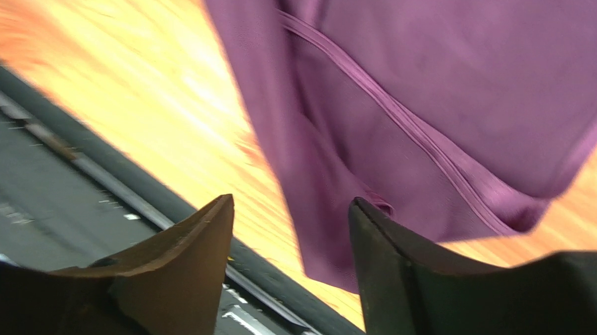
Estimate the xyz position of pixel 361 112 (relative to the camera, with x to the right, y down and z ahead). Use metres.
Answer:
(0.038, -0.033, 0.192)

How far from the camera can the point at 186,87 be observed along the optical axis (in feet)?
0.678

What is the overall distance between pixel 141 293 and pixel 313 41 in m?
0.164

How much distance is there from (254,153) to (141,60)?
9.7cm

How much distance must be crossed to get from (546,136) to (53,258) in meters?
0.366

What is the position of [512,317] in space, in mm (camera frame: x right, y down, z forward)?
(28, 20, 43)

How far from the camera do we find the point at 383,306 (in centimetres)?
9.1

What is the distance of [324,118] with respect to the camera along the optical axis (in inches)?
7.75

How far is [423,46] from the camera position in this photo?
177 mm

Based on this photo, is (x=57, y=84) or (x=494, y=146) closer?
(x=494, y=146)

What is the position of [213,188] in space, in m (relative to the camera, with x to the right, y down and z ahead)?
(-0.060, 0.014, 0.223)

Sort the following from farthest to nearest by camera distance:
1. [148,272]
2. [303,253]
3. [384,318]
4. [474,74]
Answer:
1. [303,253]
2. [474,74]
3. [384,318]
4. [148,272]

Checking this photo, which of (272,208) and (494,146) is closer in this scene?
(494,146)

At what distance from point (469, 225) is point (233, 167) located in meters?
0.155

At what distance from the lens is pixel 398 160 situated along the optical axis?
196 mm

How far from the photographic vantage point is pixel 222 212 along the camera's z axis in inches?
4.96

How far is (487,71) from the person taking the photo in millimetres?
175

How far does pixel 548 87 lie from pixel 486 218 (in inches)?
3.16

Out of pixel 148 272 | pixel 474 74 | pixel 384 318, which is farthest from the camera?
pixel 474 74

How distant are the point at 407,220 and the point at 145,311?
0.175 metres

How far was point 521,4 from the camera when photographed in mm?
164

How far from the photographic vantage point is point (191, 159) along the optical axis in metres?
0.220

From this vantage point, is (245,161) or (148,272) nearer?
(148,272)
